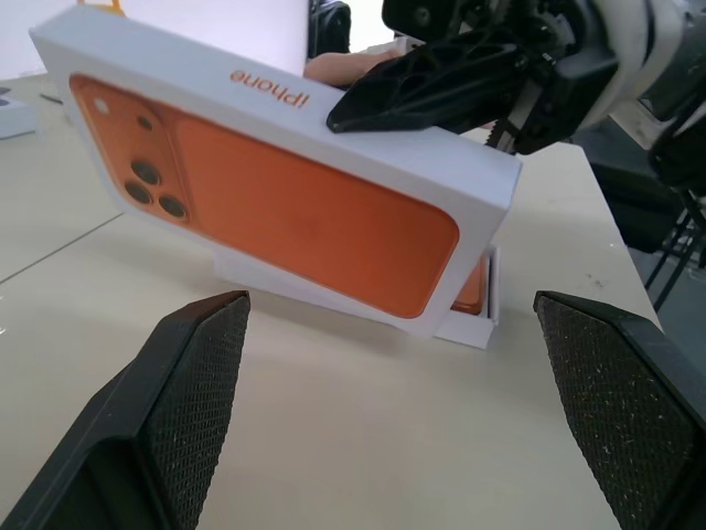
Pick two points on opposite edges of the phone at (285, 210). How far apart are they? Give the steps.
Physical size ≈ 15.6 cm
Endpoints: (94, 137), (442, 271)
Size in the image = √((442 − 94)² + (271 − 137)²) = 373 px
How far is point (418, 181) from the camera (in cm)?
13.8
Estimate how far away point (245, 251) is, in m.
0.204
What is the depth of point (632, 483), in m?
0.068
